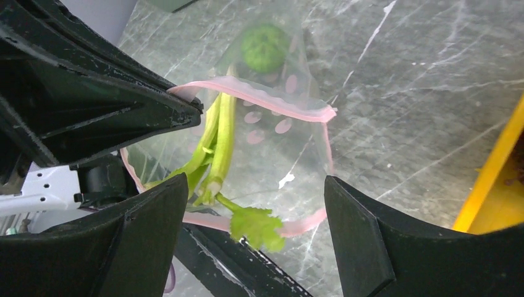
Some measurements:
With 12 o'clock as straight ahead, which is closer to the direction of the yellow tray located at (492, 211) for a viewer in front of the camera looking back at it: 9 o'clock or 3 o'clock?
A. 3 o'clock
B. 9 o'clock
B. 9 o'clock
If x were measured leftward from the right edge, which of the yellow tray located at (492, 211) and the image centre would have the higher x, the centre or the object?
A. the object
B. the centre
B. the centre
